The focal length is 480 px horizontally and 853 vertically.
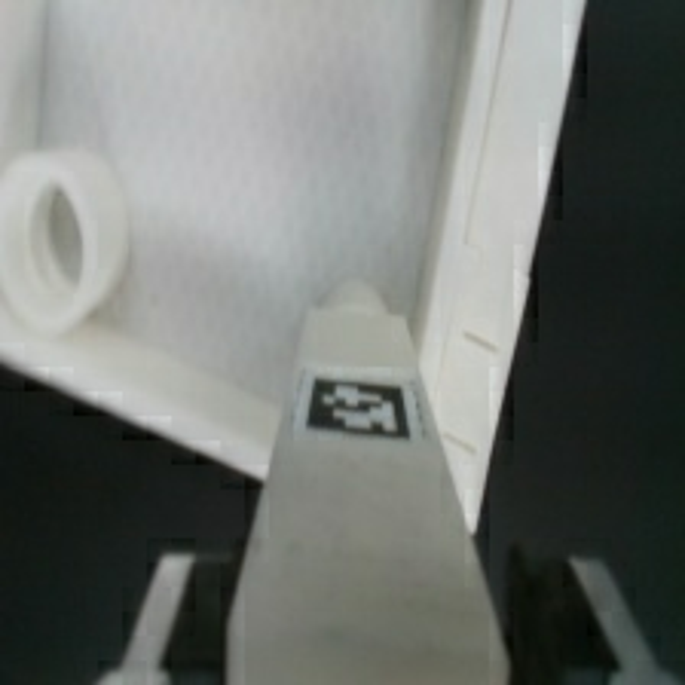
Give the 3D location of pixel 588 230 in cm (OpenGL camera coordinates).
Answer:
(8.7, 2.2, -17.6)

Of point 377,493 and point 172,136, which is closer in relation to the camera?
point 377,493

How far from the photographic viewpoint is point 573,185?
17.3 cm

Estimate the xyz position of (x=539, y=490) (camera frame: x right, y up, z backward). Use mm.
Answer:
(75, -34, -189)

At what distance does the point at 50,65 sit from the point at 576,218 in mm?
188

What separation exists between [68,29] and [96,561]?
0.379 feet

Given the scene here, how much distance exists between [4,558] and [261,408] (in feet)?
0.383

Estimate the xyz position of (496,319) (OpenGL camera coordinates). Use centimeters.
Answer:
(4.7, 0.3, -15.3)

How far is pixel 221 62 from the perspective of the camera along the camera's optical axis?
168mm

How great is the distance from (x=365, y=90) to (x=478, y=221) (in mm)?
49

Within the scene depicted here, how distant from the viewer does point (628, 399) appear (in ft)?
0.604

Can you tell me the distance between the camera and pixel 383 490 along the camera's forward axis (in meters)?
0.074

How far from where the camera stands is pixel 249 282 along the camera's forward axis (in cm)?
17.9

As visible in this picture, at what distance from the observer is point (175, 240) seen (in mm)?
176

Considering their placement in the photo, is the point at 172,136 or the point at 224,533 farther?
the point at 224,533

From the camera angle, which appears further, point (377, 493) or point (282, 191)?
point (282, 191)

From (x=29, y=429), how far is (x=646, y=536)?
245mm

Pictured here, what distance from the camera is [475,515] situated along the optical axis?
16.1 cm

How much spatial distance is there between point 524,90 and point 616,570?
11.9 cm

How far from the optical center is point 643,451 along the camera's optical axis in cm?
18.7

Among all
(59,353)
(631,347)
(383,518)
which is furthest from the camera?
(631,347)

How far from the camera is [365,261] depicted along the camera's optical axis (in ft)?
0.581

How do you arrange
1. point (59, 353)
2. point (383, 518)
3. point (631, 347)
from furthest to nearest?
point (631, 347), point (59, 353), point (383, 518)
